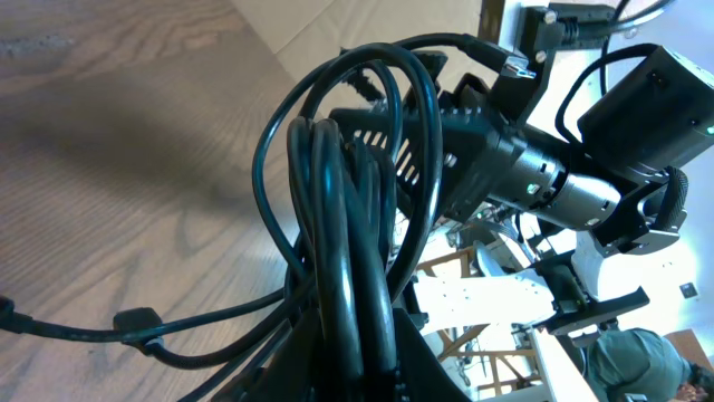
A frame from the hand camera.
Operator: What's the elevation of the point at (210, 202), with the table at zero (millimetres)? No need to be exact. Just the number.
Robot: 0
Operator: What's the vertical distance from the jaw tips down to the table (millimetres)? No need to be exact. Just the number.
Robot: 294
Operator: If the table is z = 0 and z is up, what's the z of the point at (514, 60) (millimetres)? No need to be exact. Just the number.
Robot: 370
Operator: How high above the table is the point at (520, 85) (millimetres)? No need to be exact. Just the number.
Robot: 366
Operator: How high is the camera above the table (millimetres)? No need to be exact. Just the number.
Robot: 350
